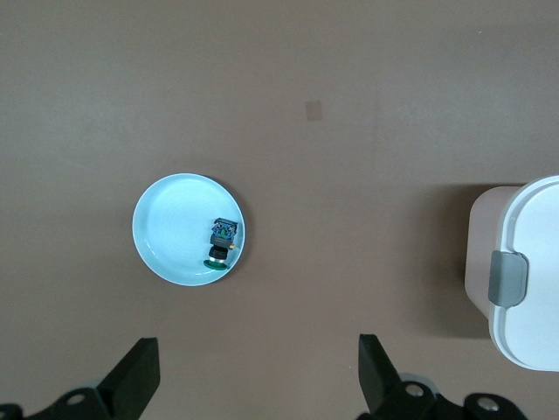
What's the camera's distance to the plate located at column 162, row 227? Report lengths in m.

roughly 0.562 m

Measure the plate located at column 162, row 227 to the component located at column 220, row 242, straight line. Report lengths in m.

roughly 0.112 m

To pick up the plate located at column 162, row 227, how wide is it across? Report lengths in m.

roughly 0.186 m

